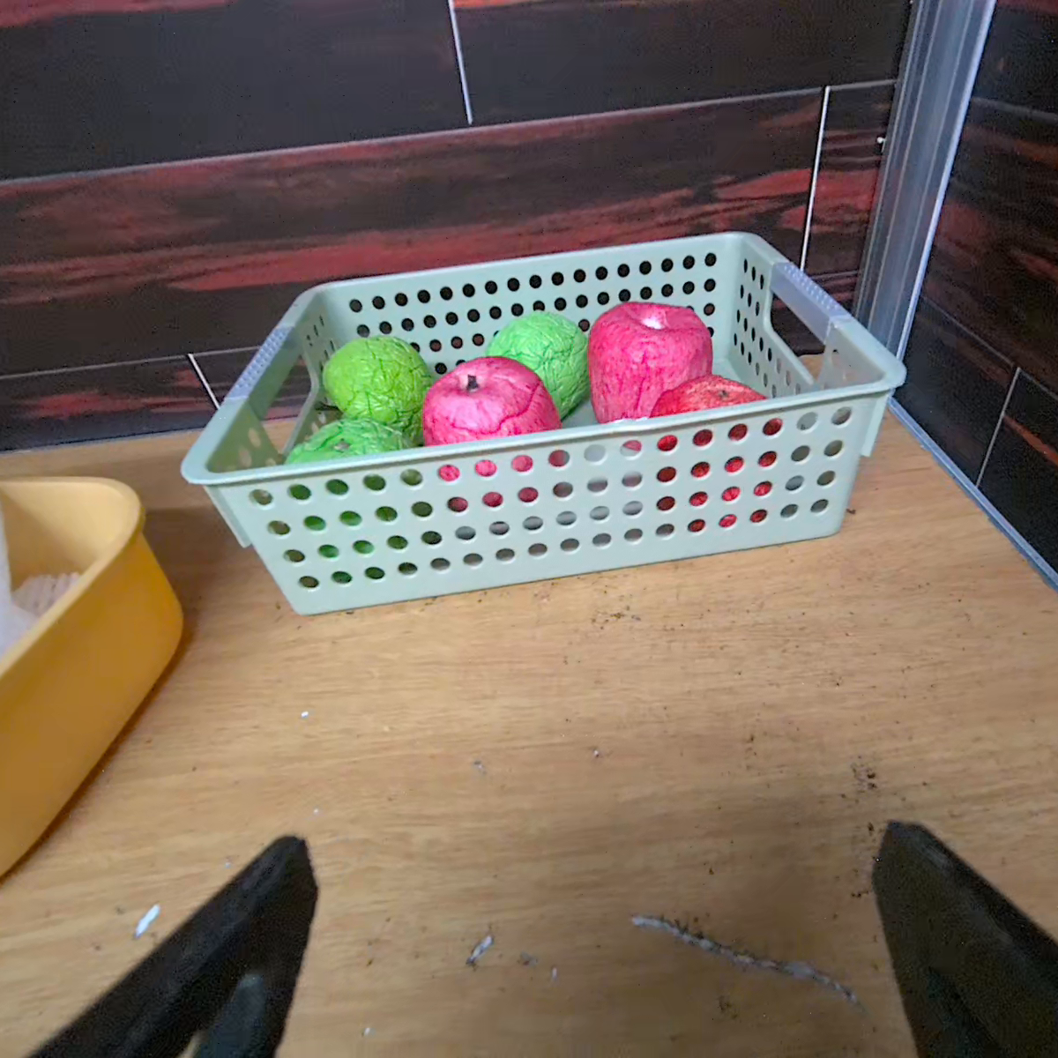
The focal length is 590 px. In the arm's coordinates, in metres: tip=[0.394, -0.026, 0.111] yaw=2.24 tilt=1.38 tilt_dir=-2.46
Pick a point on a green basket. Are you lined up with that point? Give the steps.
Green basket: at (534, 450)
Where the gripper would land if it went straight down: (615, 1052)
Offset right in the image ≈ -0.025 m
Offset up in the image ≈ 0.164 m
Image right, in the arm's axes = (cos(yaw), sin(yaw)) = (cos(2.24), sin(2.24)) = (-0.620, 0.784)
Image up, in the arm's axes = (-sin(yaw), cos(yaw)) = (-0.784, -0.620)
Move = offset right * image right + offset up * image up = -0.025 * (-0.620, 0.784) + 0.164 * (-0.784, -0.620) = (-0.113, -0.121) m
New position = tip + move = (0.394, -0.026) + (-0.113, -0.121) = (0.281, -0.147) m
Length of the move = sqrt((-0.113)^2 + (-0.121)^2) = 0.166 m
Lined up (within 0.02 m)? 0.166 >= 0.02, so no
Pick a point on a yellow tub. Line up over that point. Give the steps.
Yellow tub: at (30, 733)
Where the gripper would land if it went straight down: (615, 1052)
Offset right in the image ≈ -0.193 m
Offset up in the image ≈ 0.070 m
Image right, in the arm's axes = (cos(yaw), sin(yaw)) = (cos(2.24), sin(2.24)) = (-0.620, 0.784)
Image up, in the arm's axes = (-sin(yaw), cos(yaw)) = (-0.784, -0.620)
Move = offset right * image right + offset up * image up = -0.193 * (-0.620, 0.784) + 0.070 * (-0.784, -0.620) = (0.065, -0.195) m
New position = tip + move = (0.394, -0.026) + (0.065, -0.195) = (0.459, -0.221) m
Length of the move = sqrt(0.065^2 + (-0.195)^2) = 0.206 m
Lined up to begin with (within 0.02 m)? 0.206 >= 0.02, so no
